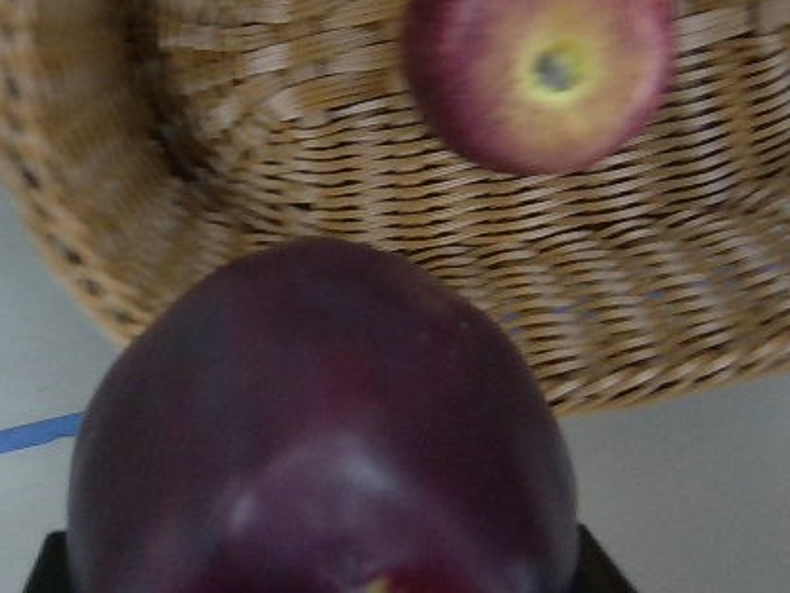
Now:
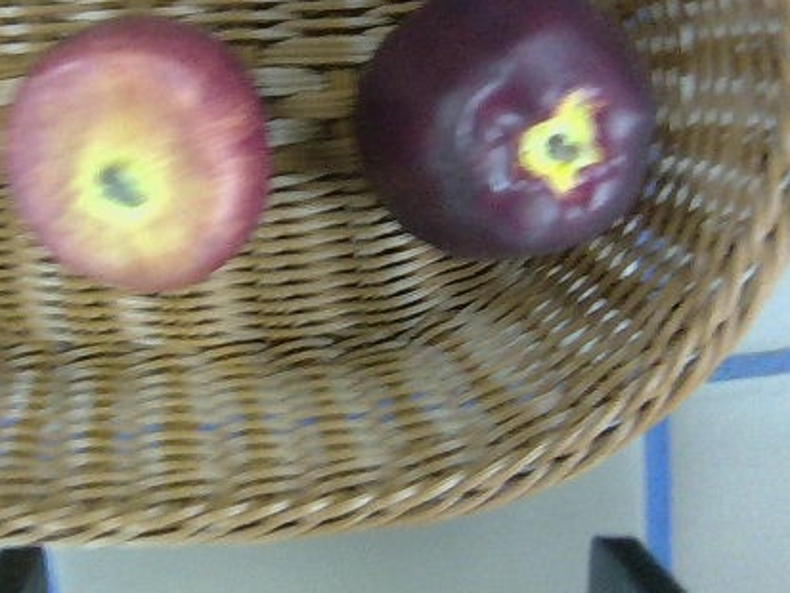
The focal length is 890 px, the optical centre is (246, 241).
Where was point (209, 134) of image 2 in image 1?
[644, 11]
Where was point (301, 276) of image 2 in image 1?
[626, 159]
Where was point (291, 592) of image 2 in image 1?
[598, 468]
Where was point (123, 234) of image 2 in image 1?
[556, 116]
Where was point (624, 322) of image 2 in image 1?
out of view
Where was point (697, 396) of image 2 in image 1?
out of view
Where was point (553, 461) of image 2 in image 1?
out of view
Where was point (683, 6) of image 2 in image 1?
out of view
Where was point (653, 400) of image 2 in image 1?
out of view
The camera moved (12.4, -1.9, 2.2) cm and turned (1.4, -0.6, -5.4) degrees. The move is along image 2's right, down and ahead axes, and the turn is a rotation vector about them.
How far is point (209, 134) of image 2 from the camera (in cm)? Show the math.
Match in image 1: (644, 11)
Lens distortion: small
Corrected for the turn = (644, 11) rotated by (-1.4, 0.6, 5.4) degrees = (672, 72)
Parallax in x = 672 − 209 = 463 px
Pixels from centre = 672 − 246 = 426 px
Depth = (focal length × move right − pixels from centre × move ahead) ÷ parallax = (890 × 12.4 − 426 × 2.2) ÷ 463 = (11036 − 937.2) ÷ 463 = 10098.8 ÷ 463 = 21.8 cm
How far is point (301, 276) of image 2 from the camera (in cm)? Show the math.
Match in image 1: (626, 159)
Lens distortion: small
Corrected for the turn = (626, 159) rotated by (-1.4, 0.6, 5.4) degrees = (642, 217)
Parallax in x = 642 − 301 = 341 px
Pixels from centre = 642 − 246 = 396 px
Depth = (focal length × move right − pixels from centre × move ahead) ÷ parallax = (890 × 12.4 − 396 × 2.2) ÷ 341 = (11036 − 871.2) ÷ 341 = 10164.8 ÷ 341 = 29.8 cm
